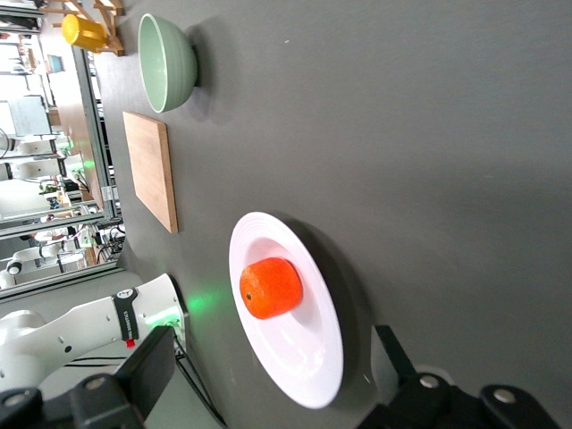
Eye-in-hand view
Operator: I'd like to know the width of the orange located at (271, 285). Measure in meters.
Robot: I'd put it at 0.067 m.
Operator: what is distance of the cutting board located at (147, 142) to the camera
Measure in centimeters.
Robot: Close to 77.5 cm.
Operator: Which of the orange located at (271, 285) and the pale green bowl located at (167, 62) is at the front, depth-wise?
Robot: Should be the orange.
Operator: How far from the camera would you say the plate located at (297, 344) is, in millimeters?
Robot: Around 406 mm.
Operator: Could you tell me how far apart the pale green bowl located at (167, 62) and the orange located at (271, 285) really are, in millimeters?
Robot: Somewhere around 325 mm.
